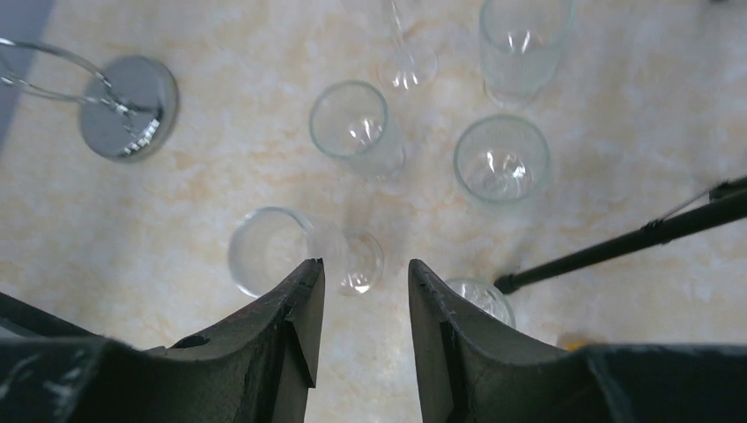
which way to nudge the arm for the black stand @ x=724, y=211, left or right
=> Right
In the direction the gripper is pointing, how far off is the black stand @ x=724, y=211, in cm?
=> About 4.5 centimeters
